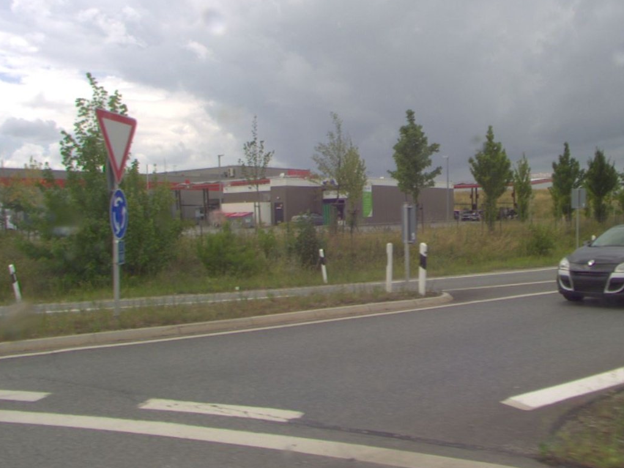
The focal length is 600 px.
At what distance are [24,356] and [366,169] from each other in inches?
1082

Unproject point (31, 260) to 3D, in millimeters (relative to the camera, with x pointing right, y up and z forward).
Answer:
(-9726, -886, 22238)

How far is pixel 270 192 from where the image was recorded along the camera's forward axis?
6882 cm

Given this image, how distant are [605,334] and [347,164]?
21.5m

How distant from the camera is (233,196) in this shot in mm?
73276

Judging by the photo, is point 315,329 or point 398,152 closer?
point 315,329

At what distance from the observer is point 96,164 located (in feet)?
69.7

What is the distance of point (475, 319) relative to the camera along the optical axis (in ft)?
30.6

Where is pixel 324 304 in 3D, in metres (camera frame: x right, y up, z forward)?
(0.24, -1.20, 10.54)

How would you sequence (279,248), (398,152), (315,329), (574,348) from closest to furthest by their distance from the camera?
(574,348)
(315,329)
(279,248)
(398,152)

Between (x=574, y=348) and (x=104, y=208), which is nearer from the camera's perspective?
(x=574, y=348)

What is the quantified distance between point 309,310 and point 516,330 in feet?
11.6

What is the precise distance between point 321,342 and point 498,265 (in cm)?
1595

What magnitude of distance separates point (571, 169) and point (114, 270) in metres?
32.3

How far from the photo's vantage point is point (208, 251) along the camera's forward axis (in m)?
21.1

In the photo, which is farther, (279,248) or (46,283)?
(279,248)

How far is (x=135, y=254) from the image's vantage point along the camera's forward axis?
821 inches

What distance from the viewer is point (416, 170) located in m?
31.1

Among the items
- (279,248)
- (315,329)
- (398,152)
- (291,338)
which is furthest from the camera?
(398,152)

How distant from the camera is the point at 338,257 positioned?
938 inches

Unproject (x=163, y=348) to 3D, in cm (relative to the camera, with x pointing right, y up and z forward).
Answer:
(-187, -140, 789)

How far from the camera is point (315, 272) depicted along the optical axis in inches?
862

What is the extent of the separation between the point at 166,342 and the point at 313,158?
68.9 feet
